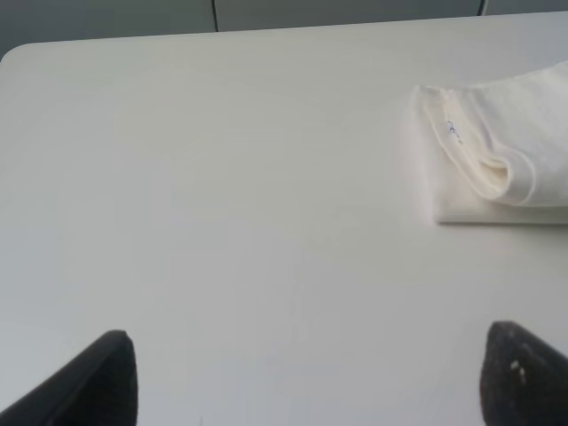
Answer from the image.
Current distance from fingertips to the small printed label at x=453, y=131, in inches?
The gap between the jaw tips and the small printed label at x=453, y=131 is about 17.0 inches.

